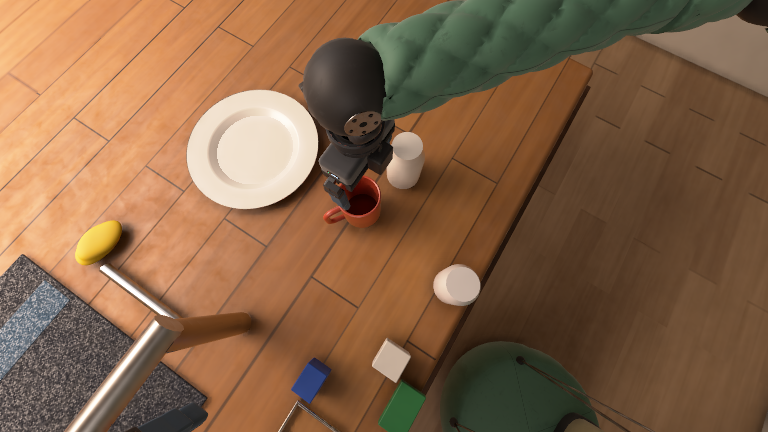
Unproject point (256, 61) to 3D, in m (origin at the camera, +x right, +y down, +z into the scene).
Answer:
(-0.304, -0.369, 0.734)

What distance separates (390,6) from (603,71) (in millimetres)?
1467

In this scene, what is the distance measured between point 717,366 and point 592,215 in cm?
76.5

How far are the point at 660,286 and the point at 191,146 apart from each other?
72.23 inches

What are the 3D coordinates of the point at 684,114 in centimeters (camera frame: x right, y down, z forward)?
(154.3, -52.1, 157.7)

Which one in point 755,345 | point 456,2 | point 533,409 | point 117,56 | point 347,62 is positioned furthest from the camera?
point 755,345

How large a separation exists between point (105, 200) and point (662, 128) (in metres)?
2.232

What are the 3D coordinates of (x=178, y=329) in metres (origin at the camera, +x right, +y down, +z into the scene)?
(-0.246, 0.136, 0.368)

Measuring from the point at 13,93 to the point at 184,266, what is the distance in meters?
0.608

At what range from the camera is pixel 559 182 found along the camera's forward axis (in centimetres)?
148.2

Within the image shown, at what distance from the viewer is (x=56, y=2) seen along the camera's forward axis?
77.9 cm

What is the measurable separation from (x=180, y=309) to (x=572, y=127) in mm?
1773

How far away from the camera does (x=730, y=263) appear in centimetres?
138.3

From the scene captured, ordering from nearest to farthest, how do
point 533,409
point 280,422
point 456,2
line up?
point 456,2 → point 280,422 → point 533,409

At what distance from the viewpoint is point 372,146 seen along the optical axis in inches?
13.97

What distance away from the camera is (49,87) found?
0.714 meters

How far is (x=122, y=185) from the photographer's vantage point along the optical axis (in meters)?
0.653

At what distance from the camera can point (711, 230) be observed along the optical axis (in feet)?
4.664

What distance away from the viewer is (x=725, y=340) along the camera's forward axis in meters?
1.300

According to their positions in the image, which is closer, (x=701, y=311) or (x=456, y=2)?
(x=456, y=2)

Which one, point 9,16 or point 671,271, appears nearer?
point 9,16

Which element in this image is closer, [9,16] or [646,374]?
[9,16]

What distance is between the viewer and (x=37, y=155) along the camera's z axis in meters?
0.670
